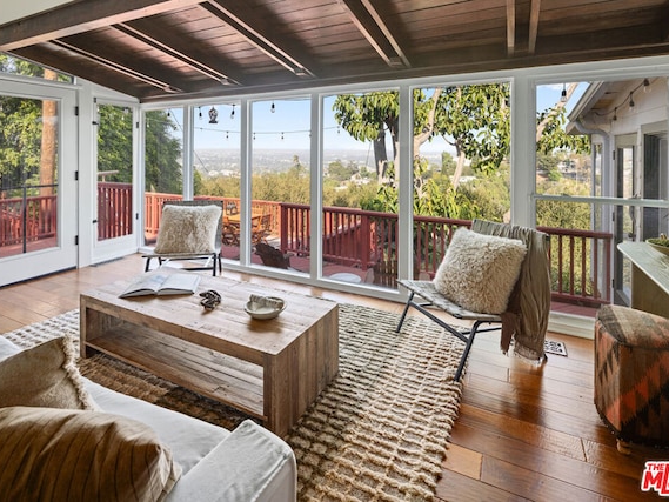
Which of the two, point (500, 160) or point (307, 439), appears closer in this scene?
point (307, 439)

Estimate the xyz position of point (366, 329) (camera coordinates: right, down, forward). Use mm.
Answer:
(243, 609, 3216)

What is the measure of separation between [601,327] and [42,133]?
17.3 ft

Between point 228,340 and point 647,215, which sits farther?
point 647,215

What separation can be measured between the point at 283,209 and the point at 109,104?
267cm

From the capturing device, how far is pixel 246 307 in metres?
2.27

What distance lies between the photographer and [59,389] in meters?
0.89

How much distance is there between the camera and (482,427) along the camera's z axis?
2.06 m

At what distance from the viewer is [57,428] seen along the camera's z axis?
702 millimetres

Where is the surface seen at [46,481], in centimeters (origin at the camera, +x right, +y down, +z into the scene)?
(-46, 36, 64)

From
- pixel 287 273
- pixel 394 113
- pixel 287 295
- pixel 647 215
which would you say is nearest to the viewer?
pixel 287 295

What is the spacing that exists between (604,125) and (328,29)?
223 cm

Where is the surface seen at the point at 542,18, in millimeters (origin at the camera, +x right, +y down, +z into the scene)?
(1413, -1583, 2865)

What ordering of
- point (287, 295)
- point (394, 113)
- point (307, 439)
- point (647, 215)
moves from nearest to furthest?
point (307, 439)
point (287, 295)
point (647, 215)
point (394, 113)

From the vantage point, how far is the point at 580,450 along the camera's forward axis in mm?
1886

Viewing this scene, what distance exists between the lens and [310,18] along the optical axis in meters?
3.13

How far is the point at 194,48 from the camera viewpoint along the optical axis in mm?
3860

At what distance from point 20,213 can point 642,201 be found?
18.5 ft

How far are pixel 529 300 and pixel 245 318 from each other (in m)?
1.67

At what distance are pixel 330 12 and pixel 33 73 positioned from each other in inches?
133

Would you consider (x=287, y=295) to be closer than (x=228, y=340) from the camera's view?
No

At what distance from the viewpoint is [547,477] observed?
1717 mm

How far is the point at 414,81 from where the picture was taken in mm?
3732
